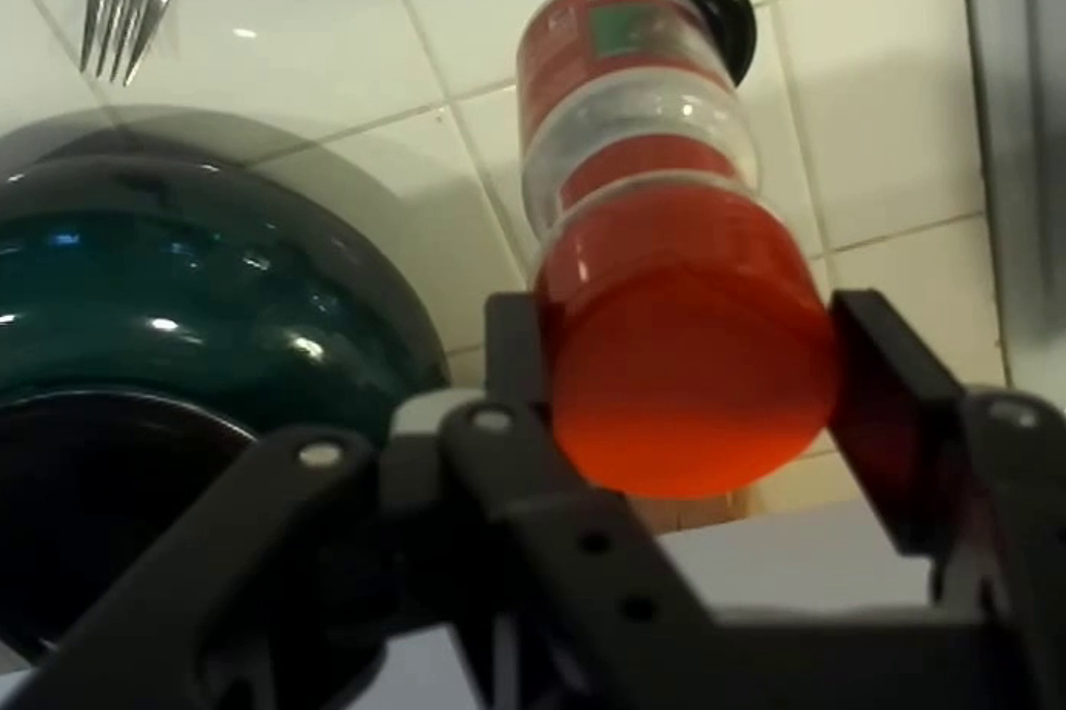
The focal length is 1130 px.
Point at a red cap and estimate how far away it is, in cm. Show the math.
Location: (695, 376)
Edges: (669, 183), (708, 496)
Apparent size = √((708 − 669)² + (496 − 183)²) = 315 px
True size ≈ 4.5 cm
Depth = focal length × true size / apparent size = 1130 × 4.5 / 315 = 16.1 cm
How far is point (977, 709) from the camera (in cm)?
8.6
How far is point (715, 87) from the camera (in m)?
0.20
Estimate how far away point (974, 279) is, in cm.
43.8
